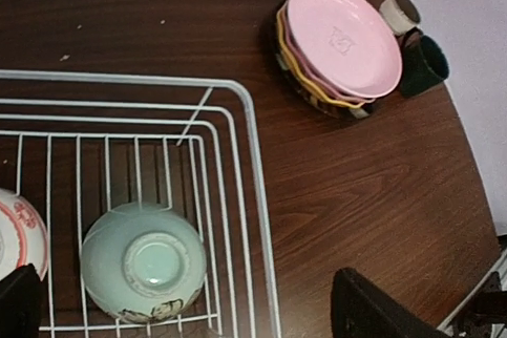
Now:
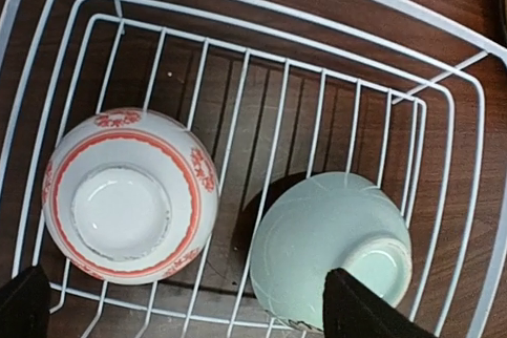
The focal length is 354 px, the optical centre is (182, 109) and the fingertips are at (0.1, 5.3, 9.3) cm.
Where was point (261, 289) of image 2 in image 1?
[95, 295]
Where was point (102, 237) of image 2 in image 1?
out of view
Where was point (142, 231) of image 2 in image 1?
out of view
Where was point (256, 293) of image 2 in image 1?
[94, 300]
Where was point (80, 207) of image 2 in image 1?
out of view
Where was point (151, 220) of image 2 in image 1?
out of view
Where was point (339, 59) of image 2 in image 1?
[117, 124]
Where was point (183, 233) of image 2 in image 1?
[17, 255]
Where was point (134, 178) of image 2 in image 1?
out of view
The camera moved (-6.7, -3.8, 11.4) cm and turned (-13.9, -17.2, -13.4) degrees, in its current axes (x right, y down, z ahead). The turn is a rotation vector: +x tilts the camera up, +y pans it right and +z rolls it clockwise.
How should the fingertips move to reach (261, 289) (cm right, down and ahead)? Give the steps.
In image 1: (95, 295)
Lens distortion: significant, but it mostly cancels in the depth
Corrected for the turn = (95, 295) rotated by (13.9, 17.2, 13.4) degrees = (179, 181)
Parallax in y = 181 - 289 = -108 px
Pixels from centre = 181 - 109 = 72 px
Depth = (focal length * move down - pixels from centre * move ahead) / parallax = (354 * (-3.8) - 72 * 11.4) / (-108) = (-1345.2 - 820.8) / (-108) = -2166 / (-108) = 20.1 cm
Right of the camera ~ 5.0 cm
Down from the camera ~ 11.4 cm
Offset = (right, down, depth) - fingertips = (5.0, 11.4, 20.1) - (0.1, 5.3, 9.3) = (4.9, 6.1, 10.8) cm
Between the fingers? no
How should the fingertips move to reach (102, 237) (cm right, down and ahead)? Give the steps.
In image 1: out of view, so can't triangulate
Depth by eye ~ 15.8 cm
Right of the camera ~ -3.8 cm
Down from the camera ~ 6.1 cm
Offset = (right, down, depth) - fingertips = (-3.8, 6.1, 15.8) - (0.1, 5.3, 9.3) = (-3.9, 0.8, 6.5) cm
Between the fingers? no
